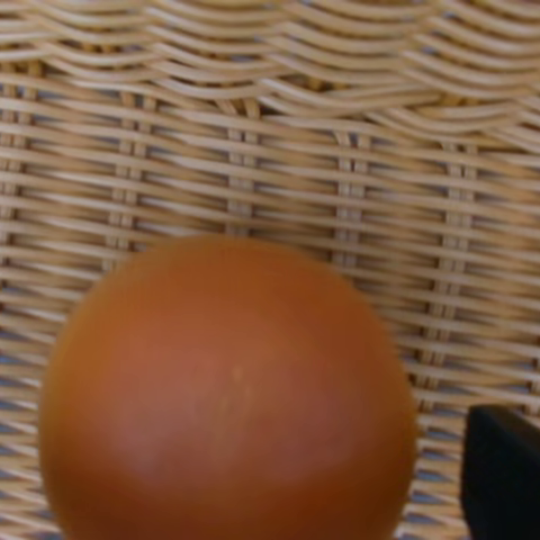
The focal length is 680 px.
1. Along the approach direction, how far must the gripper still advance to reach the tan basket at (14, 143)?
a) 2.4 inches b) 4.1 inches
a
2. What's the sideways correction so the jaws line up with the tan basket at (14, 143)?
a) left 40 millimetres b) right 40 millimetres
a
